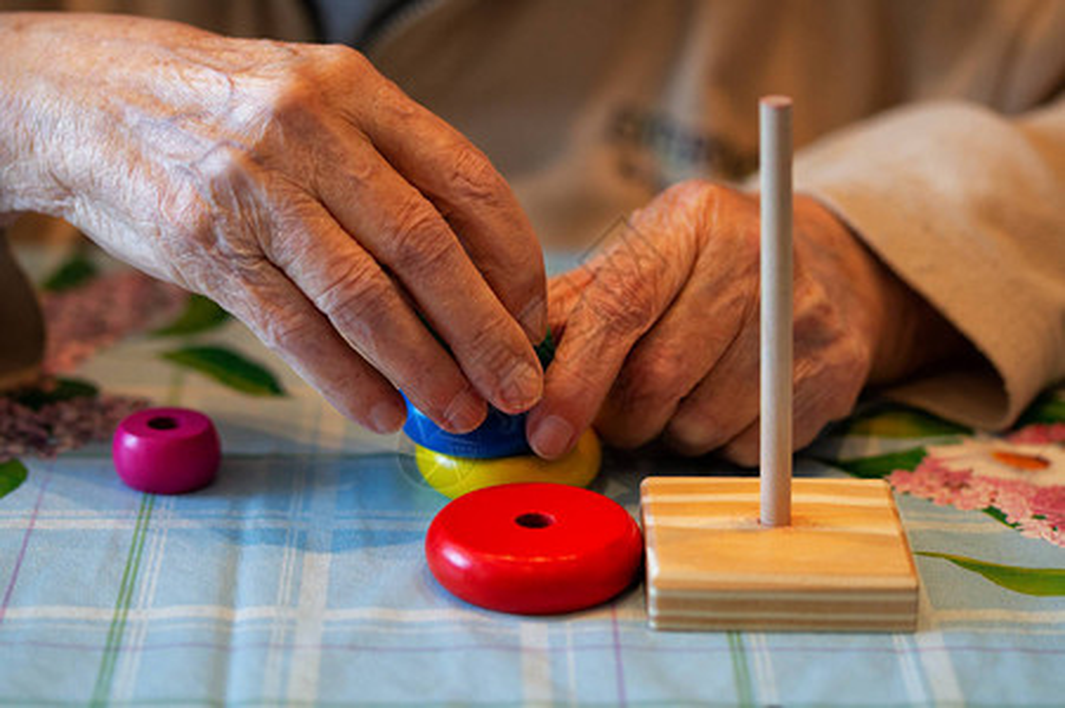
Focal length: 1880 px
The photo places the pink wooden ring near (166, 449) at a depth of 58.6 cm.
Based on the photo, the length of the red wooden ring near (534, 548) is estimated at 6.1 cm.
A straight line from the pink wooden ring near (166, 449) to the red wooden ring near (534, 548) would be 13.2 cm long.
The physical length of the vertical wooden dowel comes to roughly 11.8 cm.
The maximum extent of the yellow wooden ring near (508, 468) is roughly 5.7 cm.
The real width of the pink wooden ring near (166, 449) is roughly 3.4 cm.
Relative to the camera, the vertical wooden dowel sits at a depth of 52.4 cm.
